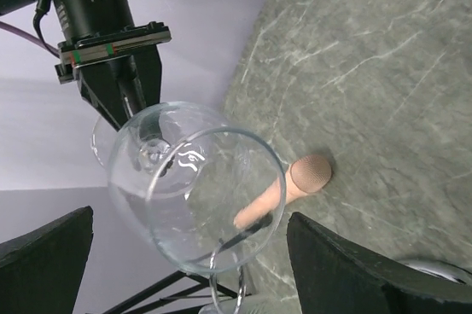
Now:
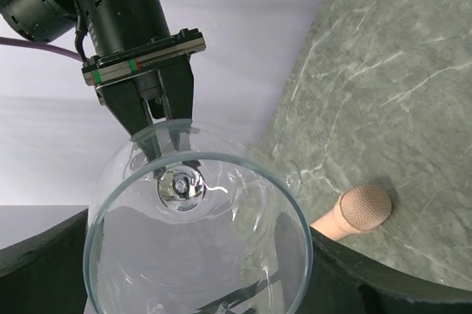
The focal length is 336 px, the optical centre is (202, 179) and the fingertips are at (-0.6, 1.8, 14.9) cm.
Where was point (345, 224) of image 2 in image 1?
[295, 189]
